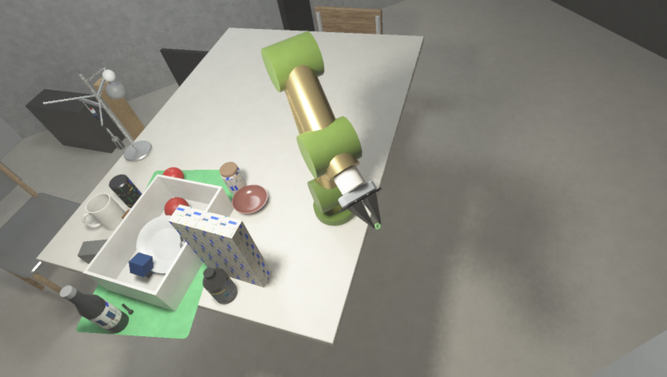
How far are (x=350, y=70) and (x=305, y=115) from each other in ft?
3.115

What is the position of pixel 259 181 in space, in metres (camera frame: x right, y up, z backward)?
(-0.271, 0.027, -1.403)

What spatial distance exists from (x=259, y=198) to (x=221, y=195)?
5.69 inches

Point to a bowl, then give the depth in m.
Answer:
(249, 199), 1.351 m

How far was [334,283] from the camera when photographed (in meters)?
1.116

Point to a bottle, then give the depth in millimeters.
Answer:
[219,285], 1047 millimeters

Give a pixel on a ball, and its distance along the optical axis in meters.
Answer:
(116, 89), 1.426 meters

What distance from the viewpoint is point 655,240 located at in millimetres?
2035

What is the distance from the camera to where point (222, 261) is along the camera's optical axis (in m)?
1.082

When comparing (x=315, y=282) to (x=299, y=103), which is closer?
(x=299, y=103)

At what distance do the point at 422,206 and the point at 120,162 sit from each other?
163.6 cm

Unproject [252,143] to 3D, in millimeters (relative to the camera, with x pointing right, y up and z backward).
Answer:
(-321, 180, -1533)

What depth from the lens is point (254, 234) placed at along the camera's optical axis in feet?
4.134

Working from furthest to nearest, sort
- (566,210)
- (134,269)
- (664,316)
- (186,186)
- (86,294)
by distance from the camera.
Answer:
(566,210)
(664,316)
(186,186)
(134,269)
(86,294)

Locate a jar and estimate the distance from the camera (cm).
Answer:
(232, 177), 130.8 cm

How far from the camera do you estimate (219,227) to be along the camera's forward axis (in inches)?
36.95

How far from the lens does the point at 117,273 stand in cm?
122.1

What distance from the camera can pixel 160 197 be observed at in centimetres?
134.2

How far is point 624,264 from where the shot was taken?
1.979 meters

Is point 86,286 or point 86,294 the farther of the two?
point 86,286

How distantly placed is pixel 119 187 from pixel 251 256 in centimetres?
61.3
